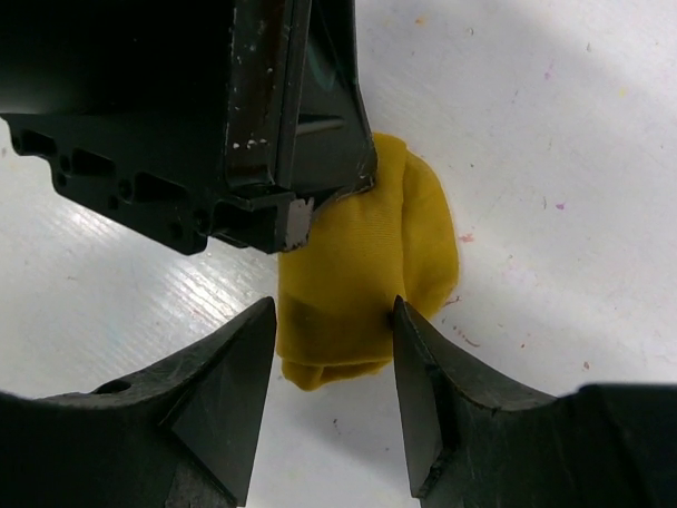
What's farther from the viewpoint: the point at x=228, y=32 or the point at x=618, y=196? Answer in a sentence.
Of the pair the point at x=228, y=32 and the point at x=618, y=196, the one farther out is the point at x=618, y=196.
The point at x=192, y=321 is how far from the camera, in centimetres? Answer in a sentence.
Seen from the camera, the point at x=192, y=321 lies at a depth of 18.6 centimeters.
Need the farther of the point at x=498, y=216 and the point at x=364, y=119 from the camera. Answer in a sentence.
Between the point at x=498, y=216 and the point at x=364, y=119, the more distant from the lens is the point at x=498, y=216.
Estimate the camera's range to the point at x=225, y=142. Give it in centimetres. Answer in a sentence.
From the viewpoint of this photo, the point at x=225, y=142 is 6.4 centimeters away.
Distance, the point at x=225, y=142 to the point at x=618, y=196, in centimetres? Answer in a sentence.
In the real scene, the point at x=225, y=142 and the point at x=618, y=196 are separated by 17.6 centimeters, point to point.
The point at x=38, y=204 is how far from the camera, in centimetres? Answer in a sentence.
The distance between the camera and the point at x=38, y=204 comes out to 18.9 centimeters.
